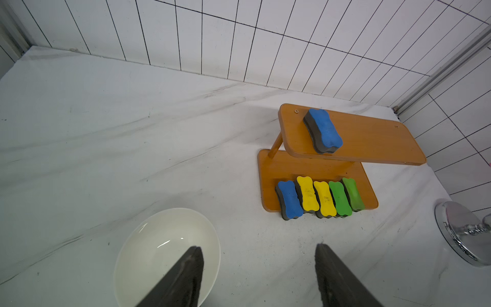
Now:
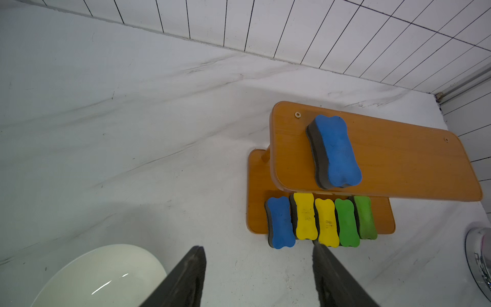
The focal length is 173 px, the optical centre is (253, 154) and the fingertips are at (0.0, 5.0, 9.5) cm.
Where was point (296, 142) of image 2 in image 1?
[298, 127]
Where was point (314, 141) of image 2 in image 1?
[309, 124]
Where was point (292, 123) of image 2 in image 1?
[294, 116]
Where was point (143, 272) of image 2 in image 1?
[191, 236]
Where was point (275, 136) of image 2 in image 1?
[284, 123]
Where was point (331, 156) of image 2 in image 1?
[322, 130]
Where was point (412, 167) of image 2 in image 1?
[375, 142]
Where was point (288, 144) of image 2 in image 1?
[293, 128]
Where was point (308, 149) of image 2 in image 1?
[306, 131]
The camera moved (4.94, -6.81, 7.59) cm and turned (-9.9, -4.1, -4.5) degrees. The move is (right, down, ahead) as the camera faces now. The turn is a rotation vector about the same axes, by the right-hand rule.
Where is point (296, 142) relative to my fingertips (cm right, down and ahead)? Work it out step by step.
Same point in image 1: (298, 127)
Lens distortion: small
Corrected for the turn = (298, 127) rotated by (9.9, 4.1, 4.5) degrees = (317, 99)
Disparity in y = 99 - 142 = -43 px
Pixels from centre = 99 - 154 = -55 px
Depth = (focal length × move down - pixels from centre × move ahead) / disparity = (173 × (-6.81) - (-55) × 7.59) / (-43) = (-1178.13 - (-417.45)) / (-43) = -760.68 / (-43) = 17.7 cm
Right of the camera = (x - centre x) × depth / focal length = (296 - 253) × 17.7 / 173 = 4.4 cm
Down from the camera = (y - centre y) × depth / focal length = (142 - 154) × 17.7 / 173 = -1.2 cm
From the fingertips = (right, down, depth) - fingertips = (4.4, -1.2, 17.7) - (0.0, 5.0, 9.5) = (4.4, -6.2, 8.2) cm
Between the fingers? no
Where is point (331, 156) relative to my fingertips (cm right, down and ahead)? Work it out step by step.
Same point in image 1: (322, 130)
Lens distortion: small
Corrected for the turn = (322, 130) rotated by (9.9, 4.1, 4.5) degrees = (343, 104)
Disparity in y = 104 - 156 = -52 px
Pixels from centre = 104 - 154 = -50 px
Depth = (focal length × move down - pixels from centre × move ahead) / disparity = (173 × (-6.81) - (-50) × 7.59) / (-52) = (-1178.13 - (-379.5)) / (-52) = -798.63 / (-52) = 15.4 cm
Right of the camera = (x - centre x) × depth / focal length = (331 - 253) × 15.4 / 173 = 6.9 cm
Down from the camera = (y - centre y) × depth / focal length = (156 - 154) × 15.4 / 173 = 0.2 cm
From the fingertips = (right, down, depth) - fingertips = (6.9, 0.2, 15.4) - (0.0, 5.0, 9.5) = (6.9, -4.8, 5.9) cm
Between the fingers? no
